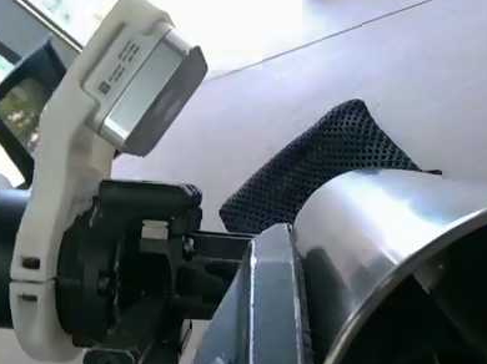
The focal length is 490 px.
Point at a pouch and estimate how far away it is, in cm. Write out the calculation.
Position in the image: (319, 160)
Endpoints: (226, 200), (386, 135)
Size in the image = sqrt((386 - 226)^2 + (200 - 135)^2) = 173 px
Actual size ≈ 10.2 cm
Distance from the camera = focal length * actual size / size in the image = 490 * 10.2 / 173 = 28.9 cm
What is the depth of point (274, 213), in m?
0.27
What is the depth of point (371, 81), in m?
0.29
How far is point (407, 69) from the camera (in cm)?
27.4
